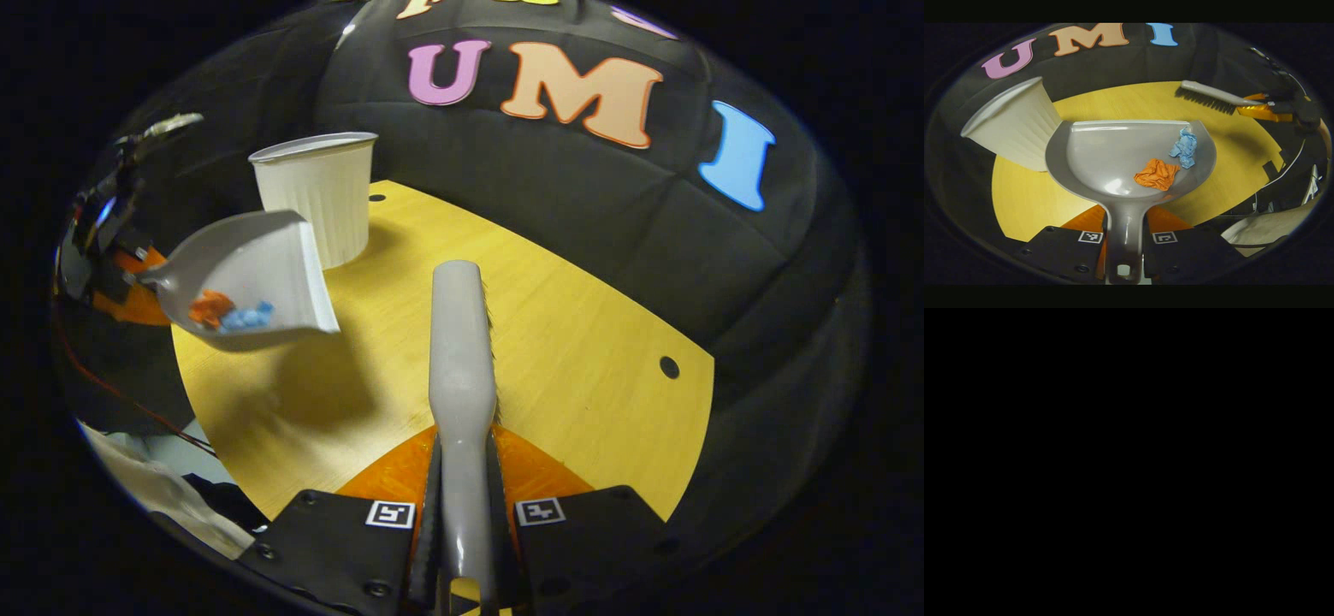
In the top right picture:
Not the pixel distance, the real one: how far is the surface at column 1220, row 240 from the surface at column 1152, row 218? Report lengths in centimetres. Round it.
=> 6 cm
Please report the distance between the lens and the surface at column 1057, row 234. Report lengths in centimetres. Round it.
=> 6 cm
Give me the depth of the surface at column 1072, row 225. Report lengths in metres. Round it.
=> 0.08 m
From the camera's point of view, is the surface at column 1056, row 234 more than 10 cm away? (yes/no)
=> no
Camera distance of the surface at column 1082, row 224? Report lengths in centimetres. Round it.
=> 9 cm
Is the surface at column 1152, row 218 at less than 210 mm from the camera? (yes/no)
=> yes
